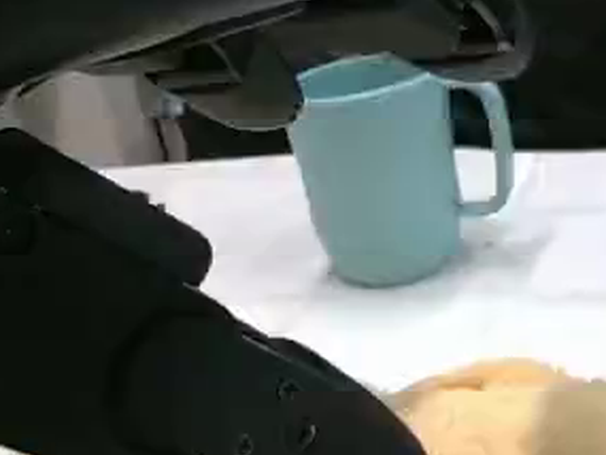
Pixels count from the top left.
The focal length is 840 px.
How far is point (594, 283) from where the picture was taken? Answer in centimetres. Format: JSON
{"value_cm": 35.8}

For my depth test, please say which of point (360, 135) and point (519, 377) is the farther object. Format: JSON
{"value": "point (360, 135)"}

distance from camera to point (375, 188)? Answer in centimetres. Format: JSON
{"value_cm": 36.9}

